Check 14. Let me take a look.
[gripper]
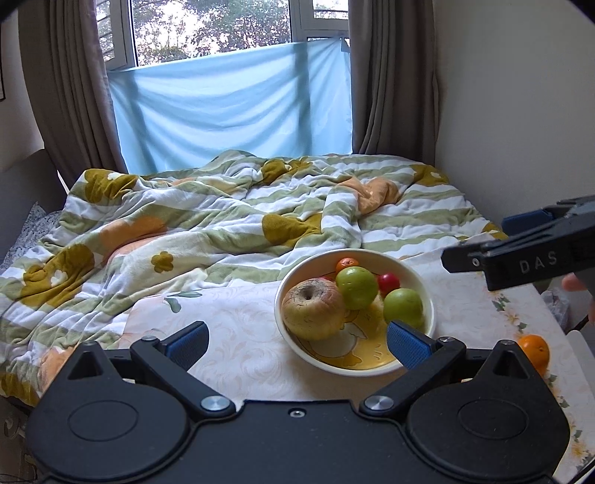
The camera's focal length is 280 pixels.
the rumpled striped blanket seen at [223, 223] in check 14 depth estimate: 79.0 cm
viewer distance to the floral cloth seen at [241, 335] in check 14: 33.0 cm
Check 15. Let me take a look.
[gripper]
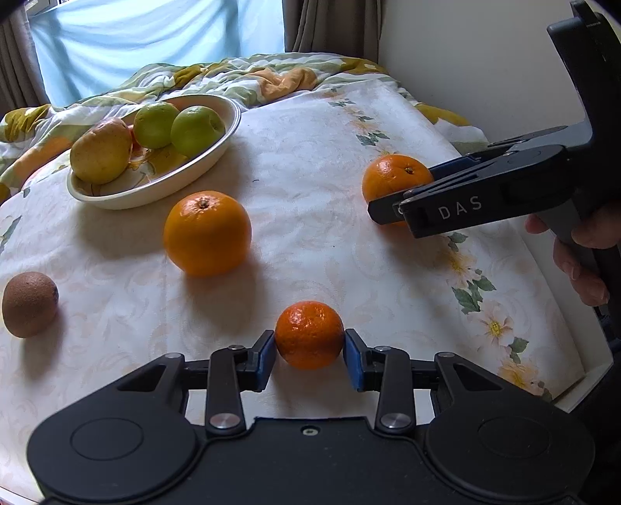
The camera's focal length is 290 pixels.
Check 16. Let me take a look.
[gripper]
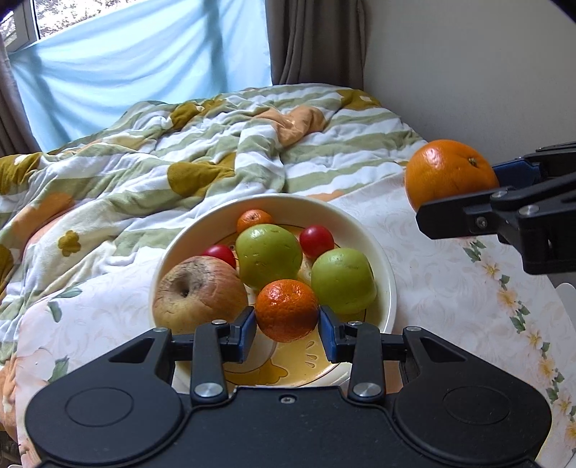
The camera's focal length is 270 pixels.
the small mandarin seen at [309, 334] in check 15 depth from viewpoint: 12.8 cm
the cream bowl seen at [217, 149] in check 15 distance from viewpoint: 21.8 cm
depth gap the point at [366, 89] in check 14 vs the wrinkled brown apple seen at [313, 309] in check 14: 86.3 cm
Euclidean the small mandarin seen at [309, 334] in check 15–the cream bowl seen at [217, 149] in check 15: 17.6 cm
